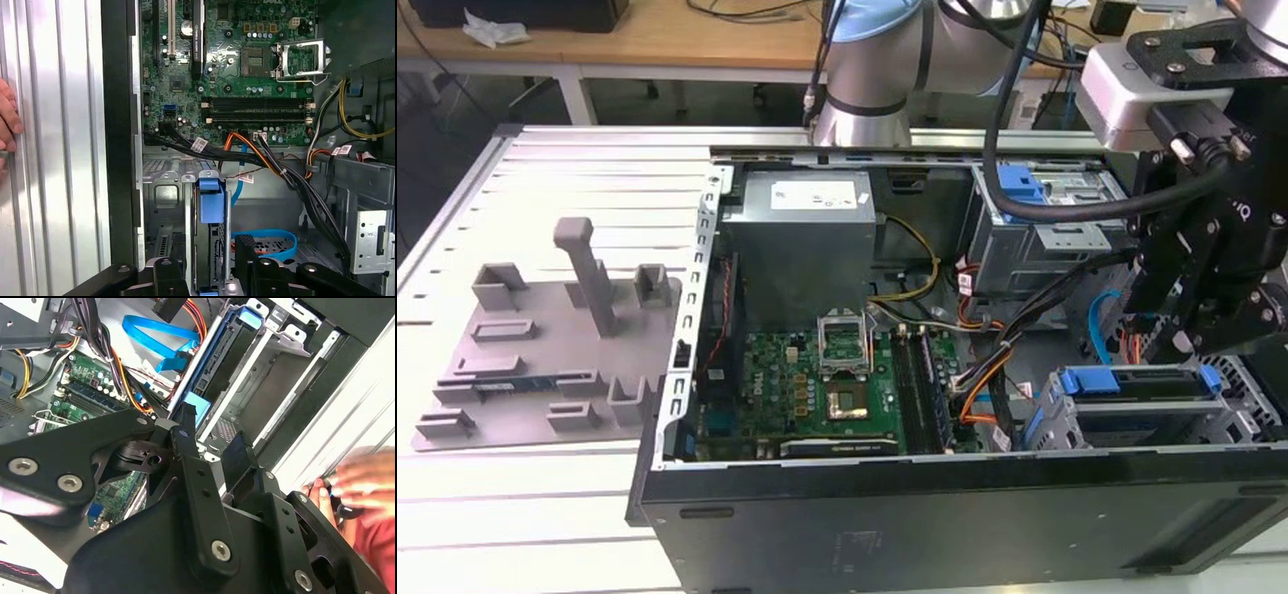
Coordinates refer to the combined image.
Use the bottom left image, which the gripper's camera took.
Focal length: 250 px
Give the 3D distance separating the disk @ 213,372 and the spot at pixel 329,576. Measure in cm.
16.0 cm
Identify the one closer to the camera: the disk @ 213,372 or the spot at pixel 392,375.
the disk @ 213,372
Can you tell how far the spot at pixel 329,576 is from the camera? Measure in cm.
8.8 cm
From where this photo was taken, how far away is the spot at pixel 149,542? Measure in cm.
6.4 cm
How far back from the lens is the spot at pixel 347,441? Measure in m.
0.395 m
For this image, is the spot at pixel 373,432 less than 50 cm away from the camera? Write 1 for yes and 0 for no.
1
